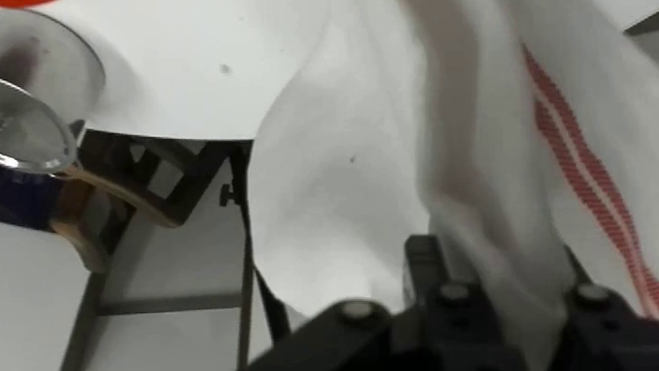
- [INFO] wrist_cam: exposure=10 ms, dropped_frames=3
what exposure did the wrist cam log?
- The wrist cam logged an exposure of 10 ms.
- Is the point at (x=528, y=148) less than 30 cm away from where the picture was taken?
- Yes.
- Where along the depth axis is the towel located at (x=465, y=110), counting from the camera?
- 15.0 cm.
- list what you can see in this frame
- A white cloth, a black gripper, a white tabletop, clear round glass-like items, something orange-red at the edge, and a chair-like wooden frame on a tiled floor.
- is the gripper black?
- Yes, the gripper is black.
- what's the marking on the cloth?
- red stripes
